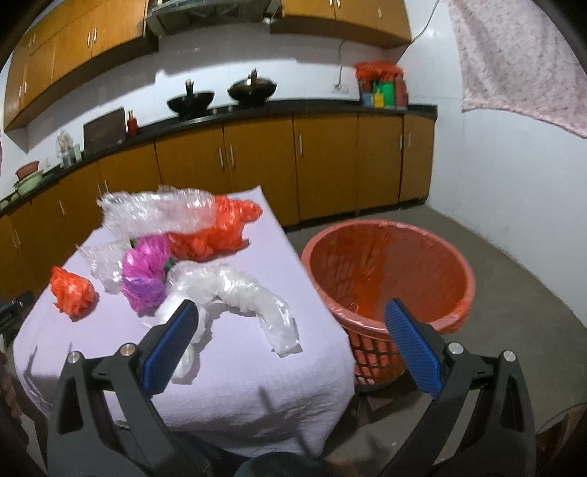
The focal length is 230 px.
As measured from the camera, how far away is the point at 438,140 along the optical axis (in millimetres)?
1348

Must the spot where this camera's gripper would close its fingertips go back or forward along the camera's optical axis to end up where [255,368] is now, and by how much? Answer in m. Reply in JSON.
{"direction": "forward", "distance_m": 0.055}

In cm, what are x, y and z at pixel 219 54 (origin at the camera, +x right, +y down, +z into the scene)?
(-53.8, -137.7, 118.3)

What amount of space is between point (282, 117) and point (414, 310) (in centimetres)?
109.1

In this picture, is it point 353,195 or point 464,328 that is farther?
point 353,195

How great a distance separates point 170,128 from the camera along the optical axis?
35.99 inches

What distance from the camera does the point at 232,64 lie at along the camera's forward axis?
1.254 meters

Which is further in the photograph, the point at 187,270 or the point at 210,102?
the point at 210,102

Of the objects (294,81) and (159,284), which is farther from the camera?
(294,81)

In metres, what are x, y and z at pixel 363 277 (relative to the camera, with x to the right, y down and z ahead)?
(0.155, 0.083, 0.469)

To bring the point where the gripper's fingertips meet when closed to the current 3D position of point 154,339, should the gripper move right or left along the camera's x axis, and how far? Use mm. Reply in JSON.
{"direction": "left", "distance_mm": 57}

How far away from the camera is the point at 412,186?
152.8 cm

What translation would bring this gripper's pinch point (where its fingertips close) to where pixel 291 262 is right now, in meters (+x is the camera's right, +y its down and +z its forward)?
(-0.002, -0.005, 0.177)

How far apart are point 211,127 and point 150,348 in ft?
3.841

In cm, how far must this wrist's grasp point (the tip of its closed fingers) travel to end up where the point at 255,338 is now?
11.5

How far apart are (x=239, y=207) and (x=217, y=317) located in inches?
9.82

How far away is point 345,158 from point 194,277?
1.253 meters

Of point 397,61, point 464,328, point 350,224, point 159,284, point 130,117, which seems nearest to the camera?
point 159,284

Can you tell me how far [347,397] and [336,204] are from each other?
4.307 ft

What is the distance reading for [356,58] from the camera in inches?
56.86

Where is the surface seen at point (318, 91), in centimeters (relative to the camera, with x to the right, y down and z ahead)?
(21.6, -120.0, 153.5)

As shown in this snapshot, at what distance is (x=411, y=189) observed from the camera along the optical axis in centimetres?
153.7

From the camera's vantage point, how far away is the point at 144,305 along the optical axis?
235 millimetres

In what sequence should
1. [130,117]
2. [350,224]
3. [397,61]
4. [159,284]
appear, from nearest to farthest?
1. [159,284]
2. [350,224]
3. [130,117]
4. [397,61]

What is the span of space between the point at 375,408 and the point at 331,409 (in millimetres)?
241

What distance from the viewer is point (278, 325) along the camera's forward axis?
199mm

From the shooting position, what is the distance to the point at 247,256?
0.346 meters
